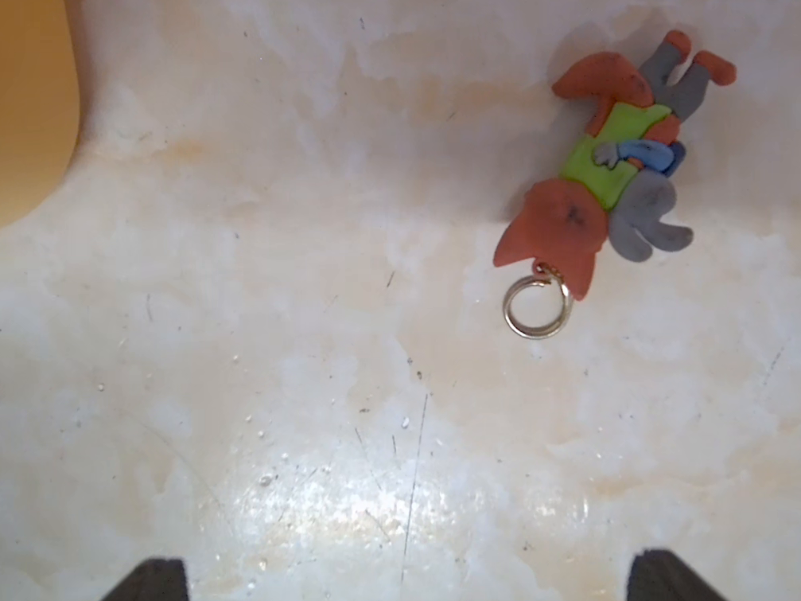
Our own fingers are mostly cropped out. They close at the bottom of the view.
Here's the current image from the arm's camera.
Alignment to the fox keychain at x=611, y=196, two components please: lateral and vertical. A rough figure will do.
6 cm right / 4 cm up
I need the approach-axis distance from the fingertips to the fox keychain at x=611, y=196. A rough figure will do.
9 cm
